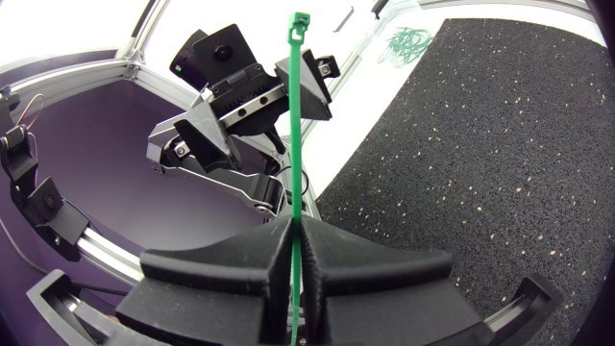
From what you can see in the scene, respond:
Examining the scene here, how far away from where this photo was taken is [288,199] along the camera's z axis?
50.8 cm

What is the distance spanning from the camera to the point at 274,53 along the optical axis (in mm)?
721

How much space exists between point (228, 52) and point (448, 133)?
1.064 feet

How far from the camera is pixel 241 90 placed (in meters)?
0.169

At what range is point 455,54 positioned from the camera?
313 mm

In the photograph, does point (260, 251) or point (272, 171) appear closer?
point (260, 251)

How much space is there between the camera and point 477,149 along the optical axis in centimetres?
22.8

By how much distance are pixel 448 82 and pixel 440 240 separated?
11.07 inches

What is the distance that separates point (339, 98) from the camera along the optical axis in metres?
0.736

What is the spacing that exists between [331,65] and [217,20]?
27.60 inches

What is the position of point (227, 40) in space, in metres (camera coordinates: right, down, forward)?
(-0.060, -0.103, 0.158)

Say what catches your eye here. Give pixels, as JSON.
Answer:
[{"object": "transparent bin", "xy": [378, 28]}]

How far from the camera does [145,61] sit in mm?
634

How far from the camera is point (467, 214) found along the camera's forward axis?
208 mm

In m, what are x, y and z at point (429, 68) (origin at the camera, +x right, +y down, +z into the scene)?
(0.278, -0.200, 0.375)

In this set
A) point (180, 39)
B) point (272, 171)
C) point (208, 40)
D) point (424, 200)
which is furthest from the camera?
point (272, 171)

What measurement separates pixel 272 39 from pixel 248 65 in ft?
2.078

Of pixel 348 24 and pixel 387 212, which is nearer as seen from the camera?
pixel 387 212
